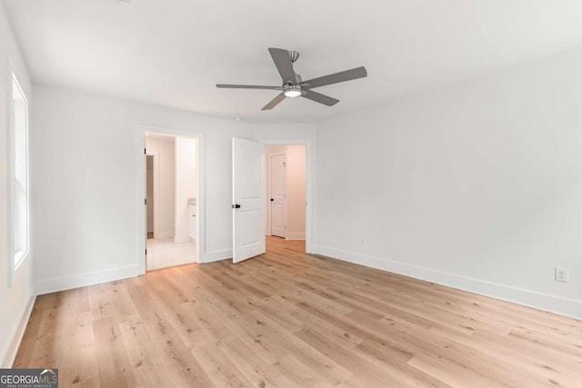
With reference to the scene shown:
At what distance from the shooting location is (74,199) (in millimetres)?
3309

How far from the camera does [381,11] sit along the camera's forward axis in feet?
6.11

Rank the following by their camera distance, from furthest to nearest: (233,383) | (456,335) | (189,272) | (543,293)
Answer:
1. (189,272)
2. (543,293)
3. (456,335)
4. (233,383)

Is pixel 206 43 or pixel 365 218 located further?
pixel 365 218

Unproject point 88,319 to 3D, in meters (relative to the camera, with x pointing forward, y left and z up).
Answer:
(2.49, 1.90, -1.18)

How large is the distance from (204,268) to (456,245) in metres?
3.50

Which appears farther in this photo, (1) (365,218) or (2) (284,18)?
(1) (365,218)

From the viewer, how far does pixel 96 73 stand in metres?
2.79

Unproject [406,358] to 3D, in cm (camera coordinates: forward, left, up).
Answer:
(190, -83, -118)

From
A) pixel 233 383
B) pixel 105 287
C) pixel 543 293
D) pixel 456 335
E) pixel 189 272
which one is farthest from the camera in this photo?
pixel 189 272

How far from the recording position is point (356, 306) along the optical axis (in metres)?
2.74

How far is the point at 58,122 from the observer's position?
3.21 meters

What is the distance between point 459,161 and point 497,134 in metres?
0.46

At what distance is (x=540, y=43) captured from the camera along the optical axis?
234 centimetres

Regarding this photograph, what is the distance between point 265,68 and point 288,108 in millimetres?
1325

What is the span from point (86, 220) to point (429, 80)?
4561mm

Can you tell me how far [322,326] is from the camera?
7.67ft

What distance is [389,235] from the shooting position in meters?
3.90

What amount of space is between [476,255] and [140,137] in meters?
4.61

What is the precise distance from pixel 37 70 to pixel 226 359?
3.37 m

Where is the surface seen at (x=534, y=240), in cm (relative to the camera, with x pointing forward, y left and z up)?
(270, -249, -47)

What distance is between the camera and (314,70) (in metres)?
2.75

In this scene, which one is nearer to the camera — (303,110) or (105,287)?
(105,287)
